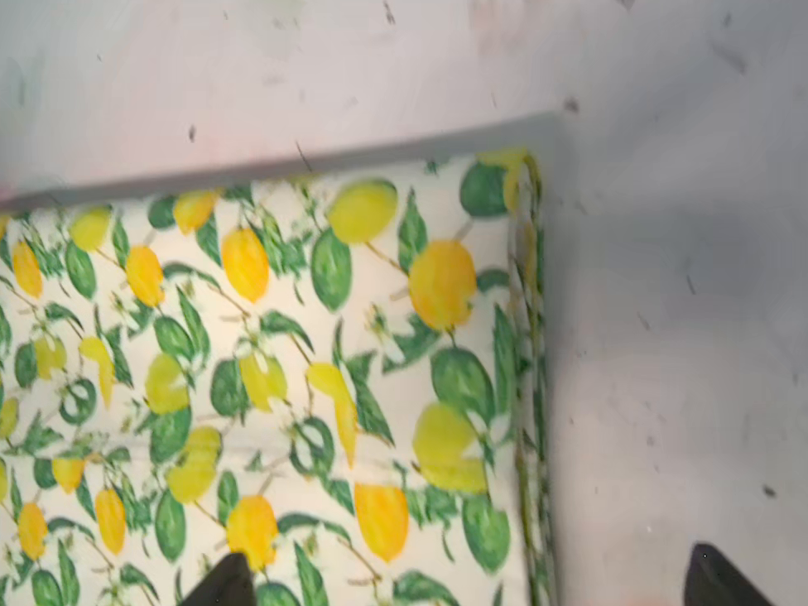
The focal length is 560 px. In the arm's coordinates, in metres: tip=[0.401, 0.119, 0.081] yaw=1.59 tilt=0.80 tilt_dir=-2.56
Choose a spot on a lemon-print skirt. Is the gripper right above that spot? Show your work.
Lemon-print skirt: at (252, 371)
Where the gripper would land: (570, 499)
Error right in the picture: about -0.107 m
Error up in the picture: about 0.031 m
Picture right, in the arm's axes = (cos(yaw), sin(yaw)) = (cos(1.59), sin(1.59)) = (-0.019, 1.000)
Picture up, in the arm's axes = (-sin(yaw), cos(yaw)) = (-1.000, -0.019)
Move = error right * picture right + error up * picture up = -0.107 * (-0.019, 1.000) + 0.031 * (-1.000, -0.019) = (-0.029, -0.108) m
Target = tip + move = (0.401, 0.119) + (-0.029, -0.108) = (0.372, 0.011) m
Distance to move = sqrt((-0.029)^2 + (-0.108)^2) = 0.112 m
Lined up (within 0.02 m)? 0.112 >= 0.02, so no
